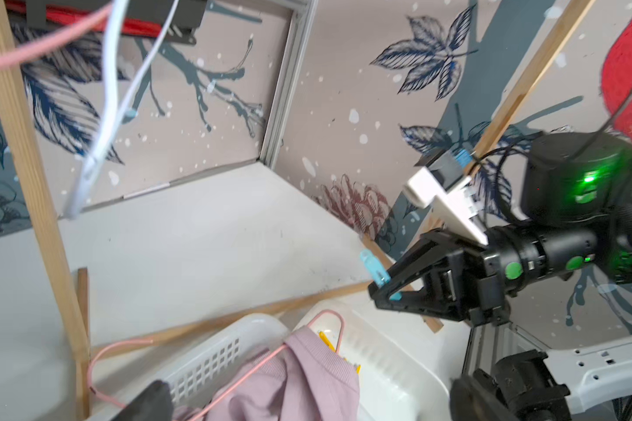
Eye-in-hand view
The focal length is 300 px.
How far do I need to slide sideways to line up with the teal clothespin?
The side-to-side move that centers the gripper on the teal clothespin is 6.7 cm to the right.
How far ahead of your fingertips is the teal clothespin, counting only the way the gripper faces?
The teal clothespin lies ahead of the gripper tips, along the gripper axis, by 18.0 cm.
